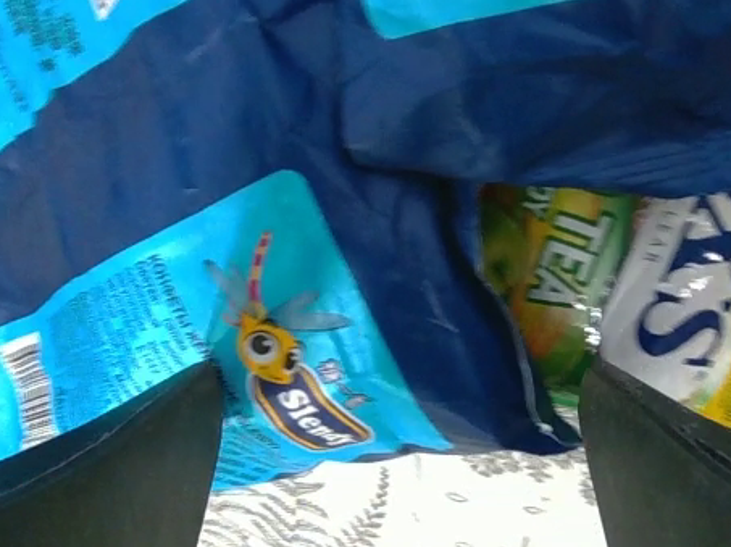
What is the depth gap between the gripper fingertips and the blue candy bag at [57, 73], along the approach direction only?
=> About 1.9 in.
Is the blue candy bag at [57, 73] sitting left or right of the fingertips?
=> Left.
